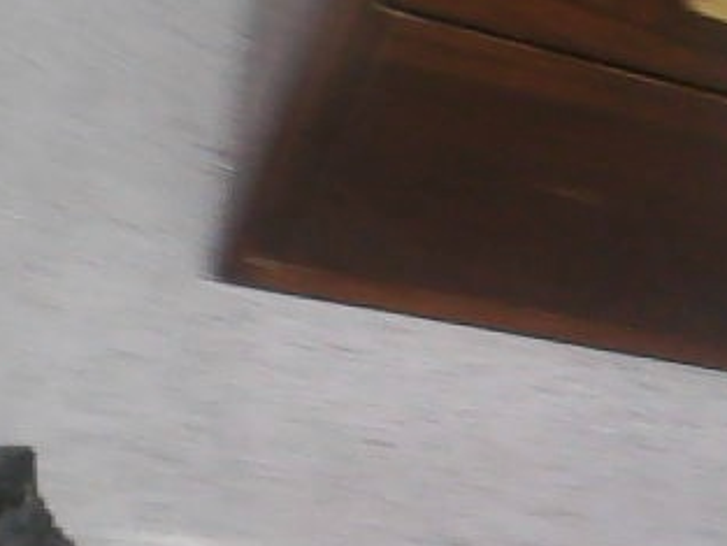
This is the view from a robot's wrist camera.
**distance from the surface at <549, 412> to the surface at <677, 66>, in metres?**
In the real scene, the surface at <549, 412> and the surface at <677, 66> are separated by 0.126 metres, point to point.

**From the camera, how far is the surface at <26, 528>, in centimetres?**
The surface at <26, 528> is at a depth of 9.7 centimetres.

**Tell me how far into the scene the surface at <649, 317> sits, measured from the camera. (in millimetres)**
From the lens, the surface at <649, 317> is about 340 millimetres away.

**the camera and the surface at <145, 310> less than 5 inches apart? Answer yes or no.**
No.

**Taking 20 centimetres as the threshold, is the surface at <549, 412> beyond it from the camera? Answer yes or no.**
Yes.

